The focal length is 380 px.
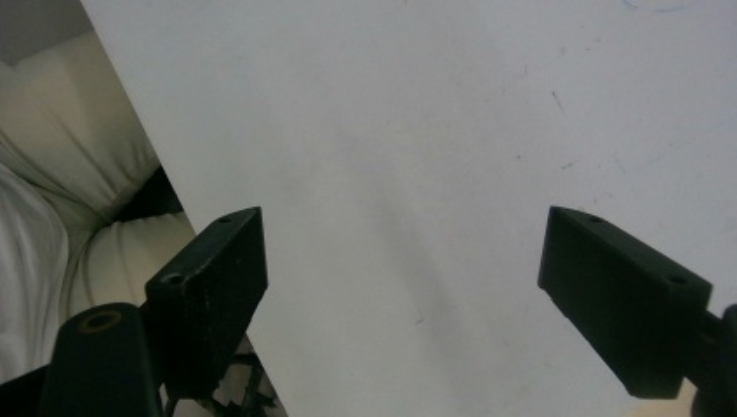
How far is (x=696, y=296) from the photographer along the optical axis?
0.065 metres

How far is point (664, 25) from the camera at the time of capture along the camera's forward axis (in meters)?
0.223

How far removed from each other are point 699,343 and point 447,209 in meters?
0.163

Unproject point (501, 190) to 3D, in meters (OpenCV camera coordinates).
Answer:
(0.080, -0.011, 0.225)

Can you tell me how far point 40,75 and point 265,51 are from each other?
0.251 metres

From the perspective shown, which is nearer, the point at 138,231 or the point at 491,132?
the point at 491,132

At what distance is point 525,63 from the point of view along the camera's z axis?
8.94 inches

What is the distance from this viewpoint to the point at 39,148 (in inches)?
13.24

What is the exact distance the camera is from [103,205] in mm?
367

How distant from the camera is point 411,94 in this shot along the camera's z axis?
0.756ft

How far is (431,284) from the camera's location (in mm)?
226

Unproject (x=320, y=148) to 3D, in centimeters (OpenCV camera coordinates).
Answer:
(-2.9, -3.7, 23.3)

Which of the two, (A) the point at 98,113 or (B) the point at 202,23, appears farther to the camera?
(A) the point at 98,113

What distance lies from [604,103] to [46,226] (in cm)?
43.4

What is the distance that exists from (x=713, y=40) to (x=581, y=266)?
23.2 centimetres

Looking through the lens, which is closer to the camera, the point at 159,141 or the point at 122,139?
the point at 159,141

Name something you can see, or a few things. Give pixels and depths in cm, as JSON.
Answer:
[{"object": "bare white sheet", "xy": [418, 174], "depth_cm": 22.9}]

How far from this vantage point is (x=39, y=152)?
337mm
